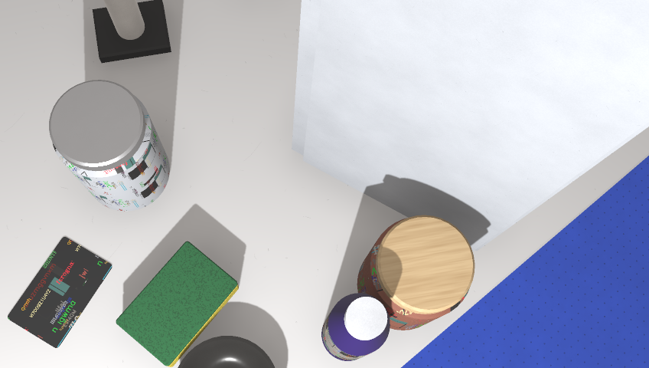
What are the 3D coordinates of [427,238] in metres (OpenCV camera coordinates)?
(0.079, 0.042, 0.567)

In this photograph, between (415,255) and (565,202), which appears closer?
(415,255)

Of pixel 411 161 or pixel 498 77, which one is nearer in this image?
pixel 498 77

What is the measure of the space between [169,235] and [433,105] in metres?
0.316

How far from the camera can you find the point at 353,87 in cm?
50.3

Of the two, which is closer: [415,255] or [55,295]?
[415,255]

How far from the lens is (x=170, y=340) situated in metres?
0.625

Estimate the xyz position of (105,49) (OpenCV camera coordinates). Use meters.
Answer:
(-0.211, -0.130, 0.710)

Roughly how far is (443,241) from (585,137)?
181mm

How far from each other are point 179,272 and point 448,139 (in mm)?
276

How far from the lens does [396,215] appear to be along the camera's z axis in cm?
69.9

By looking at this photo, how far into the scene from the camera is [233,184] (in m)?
0.697

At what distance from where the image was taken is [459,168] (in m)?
0.535

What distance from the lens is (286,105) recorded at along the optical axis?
2.370 ft

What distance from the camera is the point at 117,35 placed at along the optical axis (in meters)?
0.715

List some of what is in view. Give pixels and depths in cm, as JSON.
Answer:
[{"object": "jar", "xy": [418, 271], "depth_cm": 56.0}, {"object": "bottle", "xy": [355, 327], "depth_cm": 52.3}, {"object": "card", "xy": [60, 292], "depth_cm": 65.8}]

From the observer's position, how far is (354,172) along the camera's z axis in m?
0.660

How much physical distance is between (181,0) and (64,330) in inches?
13.41
